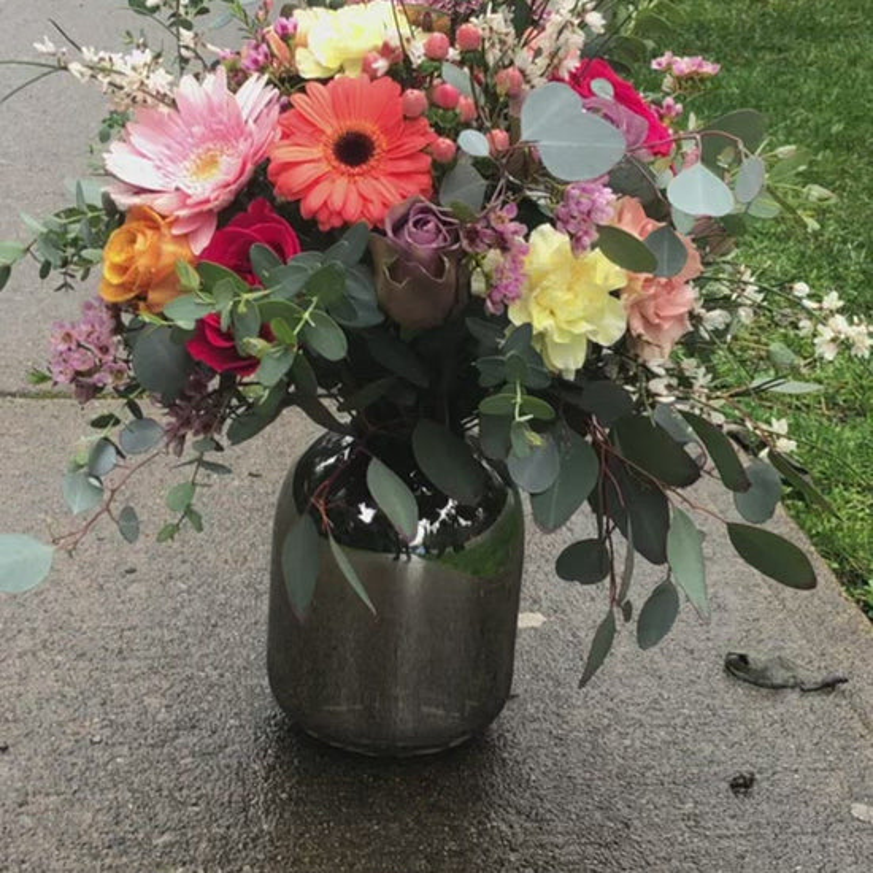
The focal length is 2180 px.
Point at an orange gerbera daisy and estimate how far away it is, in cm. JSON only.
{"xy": [351, 151], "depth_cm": 112.8}
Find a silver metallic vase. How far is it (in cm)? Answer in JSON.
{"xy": [415, 616], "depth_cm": 132.3}
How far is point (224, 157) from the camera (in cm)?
113.6
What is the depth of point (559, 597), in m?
1.64
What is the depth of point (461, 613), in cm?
133.5
